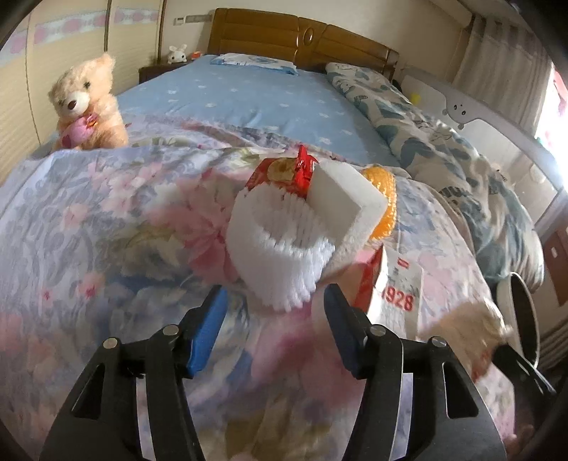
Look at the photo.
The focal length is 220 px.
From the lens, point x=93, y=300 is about 11.9 centimetres away.
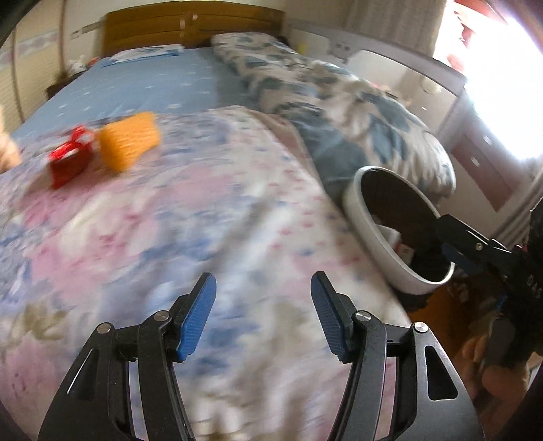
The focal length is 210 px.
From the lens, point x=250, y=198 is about 21.5 centimetres away.
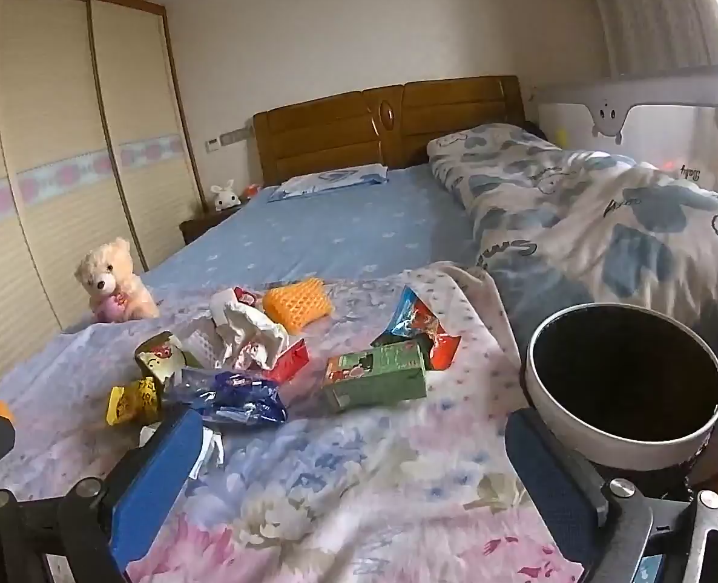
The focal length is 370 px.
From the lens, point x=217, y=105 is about 231.1 centimetres away.
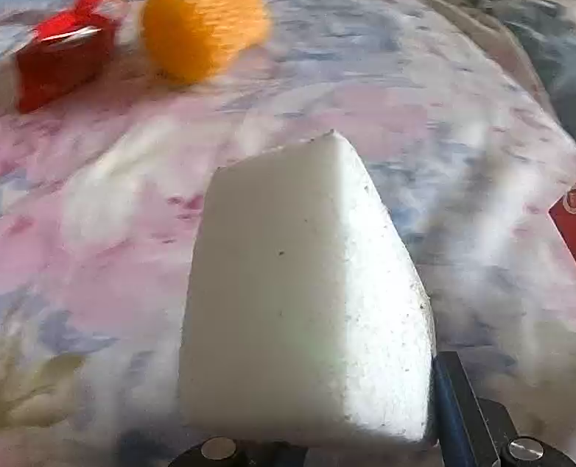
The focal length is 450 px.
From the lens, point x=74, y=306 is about 16.4 centimetres away.
